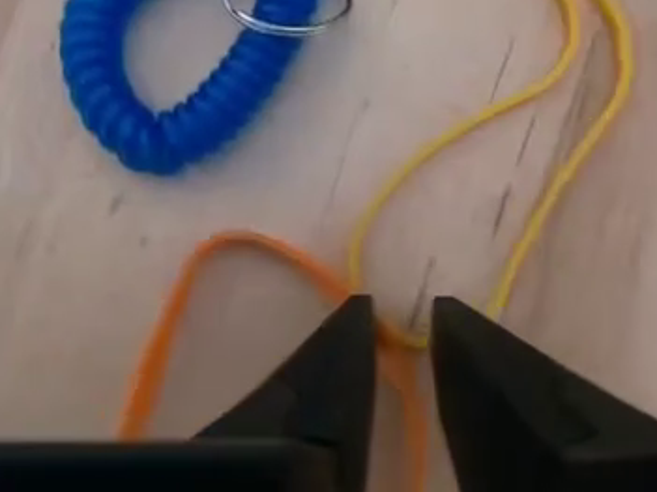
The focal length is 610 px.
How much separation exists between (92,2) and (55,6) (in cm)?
1.4

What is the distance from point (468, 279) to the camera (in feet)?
0.378

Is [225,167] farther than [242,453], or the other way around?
[225,167]

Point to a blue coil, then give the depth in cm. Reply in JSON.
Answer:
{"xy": [186, 32], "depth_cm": 11.8}

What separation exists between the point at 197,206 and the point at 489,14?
7.0cm

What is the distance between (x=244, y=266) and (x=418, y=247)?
33mm

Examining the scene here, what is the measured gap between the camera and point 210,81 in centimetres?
10.8

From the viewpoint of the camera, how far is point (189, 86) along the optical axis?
0.384 feet

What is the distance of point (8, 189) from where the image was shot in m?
0.115

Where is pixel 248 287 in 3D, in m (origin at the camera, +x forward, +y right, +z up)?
(0.114, -0.015, -0.008)

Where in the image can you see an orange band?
(167, 330)

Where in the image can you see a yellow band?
(573, 34)

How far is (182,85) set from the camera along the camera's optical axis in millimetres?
117

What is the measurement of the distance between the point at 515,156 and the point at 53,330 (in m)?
0.093

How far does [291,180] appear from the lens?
11.6cm

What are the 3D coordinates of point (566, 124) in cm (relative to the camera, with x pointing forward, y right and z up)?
(11.8, 4.8, 2.4)

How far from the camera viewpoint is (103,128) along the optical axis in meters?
0.108

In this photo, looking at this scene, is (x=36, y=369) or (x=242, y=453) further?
(x=36, y=369)

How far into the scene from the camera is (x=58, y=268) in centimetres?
11.4
